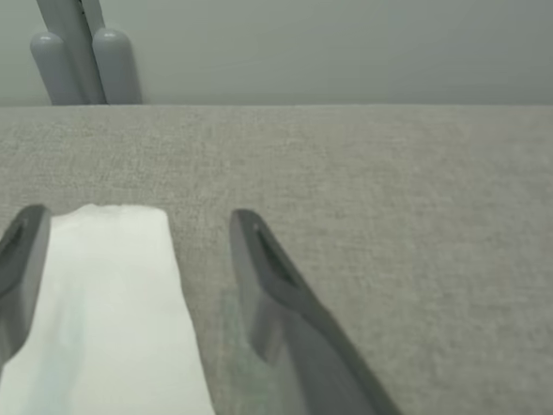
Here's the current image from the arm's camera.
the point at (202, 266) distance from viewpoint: 15.7 centimeters
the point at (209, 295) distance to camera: 15.0 centimeters
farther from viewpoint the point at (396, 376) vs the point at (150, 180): The point at (150, 180)
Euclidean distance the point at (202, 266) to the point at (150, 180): 4.9 centimeters
